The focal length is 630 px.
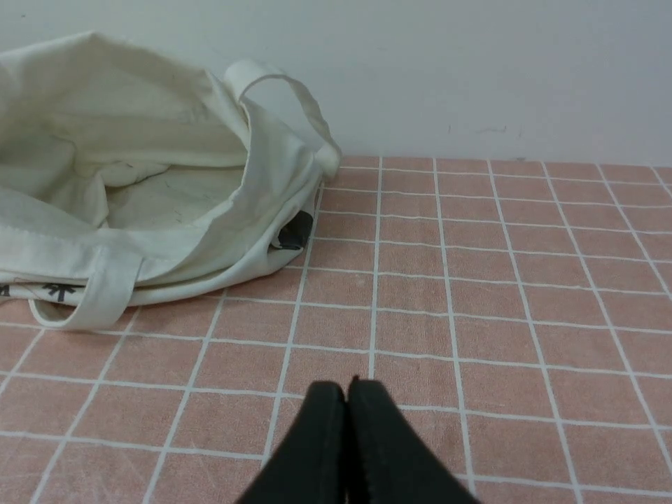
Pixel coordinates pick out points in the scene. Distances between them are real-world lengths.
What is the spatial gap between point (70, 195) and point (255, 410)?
0.226m

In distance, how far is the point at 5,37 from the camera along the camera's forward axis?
52.7cm

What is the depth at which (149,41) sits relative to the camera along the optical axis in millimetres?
532

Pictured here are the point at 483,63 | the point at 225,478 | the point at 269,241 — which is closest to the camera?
the point at 225,478

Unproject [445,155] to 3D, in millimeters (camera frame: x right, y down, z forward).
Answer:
(101, -89, 594)

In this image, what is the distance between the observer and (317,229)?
18.33 inches

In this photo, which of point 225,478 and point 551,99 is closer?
point 225,478

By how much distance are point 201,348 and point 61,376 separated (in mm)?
73

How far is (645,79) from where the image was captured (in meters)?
0.549

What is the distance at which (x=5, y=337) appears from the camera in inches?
13.55

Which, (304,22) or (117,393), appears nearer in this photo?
(117,393)

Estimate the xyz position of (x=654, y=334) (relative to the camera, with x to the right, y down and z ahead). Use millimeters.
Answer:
(190, 50, 388)

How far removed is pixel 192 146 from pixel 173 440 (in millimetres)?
258

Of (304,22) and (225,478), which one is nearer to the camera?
(225,478)

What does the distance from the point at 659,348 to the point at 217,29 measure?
403 millimetres

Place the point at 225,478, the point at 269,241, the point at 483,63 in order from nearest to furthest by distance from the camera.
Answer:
the point at 225,478 < the point at 269,241 < the point at 483,63

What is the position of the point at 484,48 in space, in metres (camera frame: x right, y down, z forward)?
(0.123, -0.169, 0.536)

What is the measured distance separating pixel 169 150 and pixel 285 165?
0.421 ft

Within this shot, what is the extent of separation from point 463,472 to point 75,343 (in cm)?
21.4

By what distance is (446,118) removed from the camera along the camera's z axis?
57.4cm

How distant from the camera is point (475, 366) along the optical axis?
35.4cm

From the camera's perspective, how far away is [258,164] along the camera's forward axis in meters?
0.383

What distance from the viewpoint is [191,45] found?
21.05 inches
